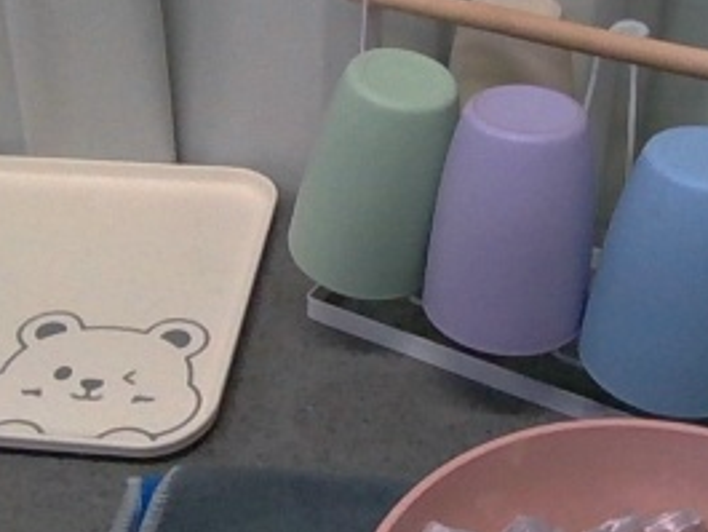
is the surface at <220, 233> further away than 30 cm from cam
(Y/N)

Y

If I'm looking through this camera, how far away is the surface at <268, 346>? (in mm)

574

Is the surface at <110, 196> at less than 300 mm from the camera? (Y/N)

N

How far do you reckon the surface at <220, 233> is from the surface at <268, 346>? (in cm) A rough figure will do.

11

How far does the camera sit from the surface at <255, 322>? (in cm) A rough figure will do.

59

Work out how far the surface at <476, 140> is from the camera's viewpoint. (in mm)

454

